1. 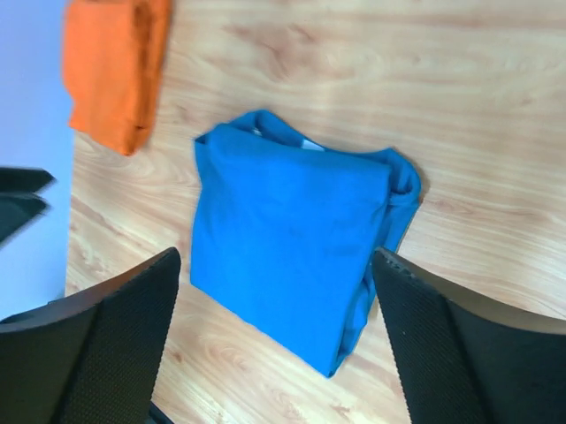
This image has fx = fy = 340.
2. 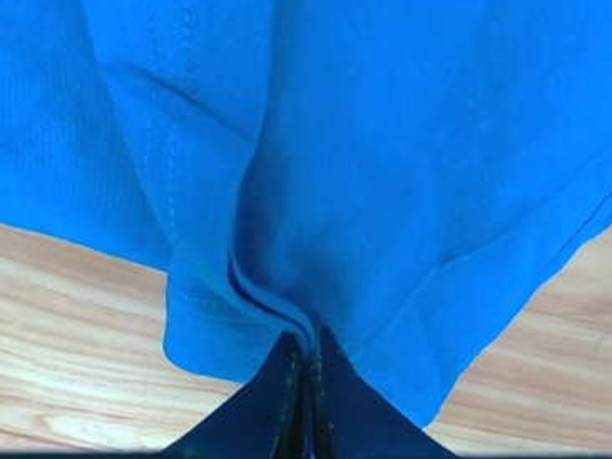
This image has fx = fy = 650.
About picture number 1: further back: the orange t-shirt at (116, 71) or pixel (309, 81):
the orange t-shirt at (116, 71)
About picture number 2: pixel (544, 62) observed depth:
14.7 centimetres
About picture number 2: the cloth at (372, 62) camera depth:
14.3 centimetres
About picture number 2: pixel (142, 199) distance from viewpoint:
14.5 centimetres
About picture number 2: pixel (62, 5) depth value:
12.8 centimetres
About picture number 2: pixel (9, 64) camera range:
12.9 centimetres
